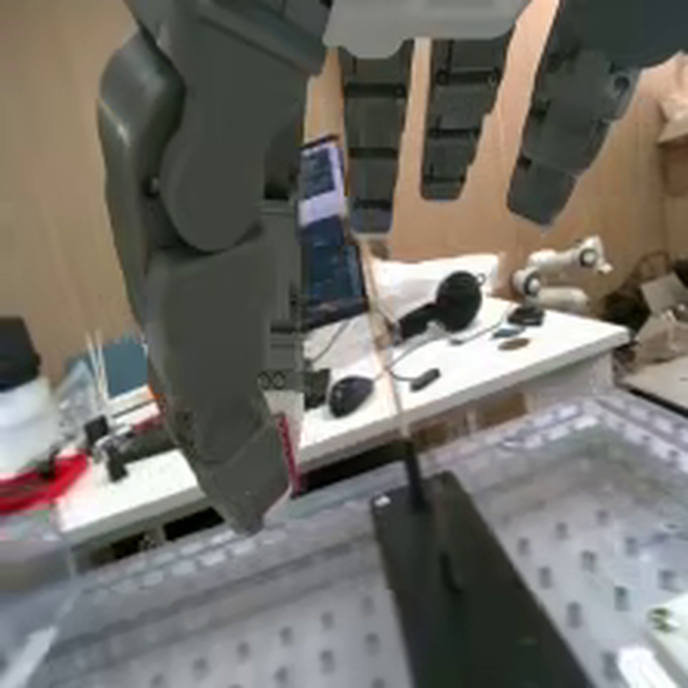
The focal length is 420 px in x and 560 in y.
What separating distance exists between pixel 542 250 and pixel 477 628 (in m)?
2.840

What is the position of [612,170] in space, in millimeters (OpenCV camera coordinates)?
(1748, -860, 2761)

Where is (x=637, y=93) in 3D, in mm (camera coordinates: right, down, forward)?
(1885, -1227, 2724)

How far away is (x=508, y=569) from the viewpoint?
0.231m

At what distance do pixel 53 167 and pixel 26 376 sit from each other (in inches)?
74.25

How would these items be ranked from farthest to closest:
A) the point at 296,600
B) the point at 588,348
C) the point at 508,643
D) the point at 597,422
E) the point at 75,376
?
the point at 75,376 > the point at 588,348 > the point at 597,422 > the point at 296,600 > the point at 508,643

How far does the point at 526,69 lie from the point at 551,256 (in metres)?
0.913

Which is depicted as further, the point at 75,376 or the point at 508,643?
the point at 75,376

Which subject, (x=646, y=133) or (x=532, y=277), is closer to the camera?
(x=532, y=277)

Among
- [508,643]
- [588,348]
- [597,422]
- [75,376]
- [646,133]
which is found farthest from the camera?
[646,133]

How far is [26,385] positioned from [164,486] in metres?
0.753

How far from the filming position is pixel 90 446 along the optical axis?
964 millimetres

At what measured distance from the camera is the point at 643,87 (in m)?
2.721

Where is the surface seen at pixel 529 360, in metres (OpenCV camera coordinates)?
(0.305, 0.023, 0.706)

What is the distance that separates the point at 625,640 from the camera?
0.613 feet

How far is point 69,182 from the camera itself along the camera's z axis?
100.77 inches

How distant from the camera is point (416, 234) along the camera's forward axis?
257.9 centimetres

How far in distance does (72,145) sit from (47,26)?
0.510 m

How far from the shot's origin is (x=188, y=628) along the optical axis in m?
0.274

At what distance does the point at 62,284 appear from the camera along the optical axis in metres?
2.597

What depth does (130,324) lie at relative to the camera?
8.759 feet

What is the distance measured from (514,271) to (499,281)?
1646 mm

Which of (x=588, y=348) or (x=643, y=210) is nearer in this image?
(x=588, y=348)
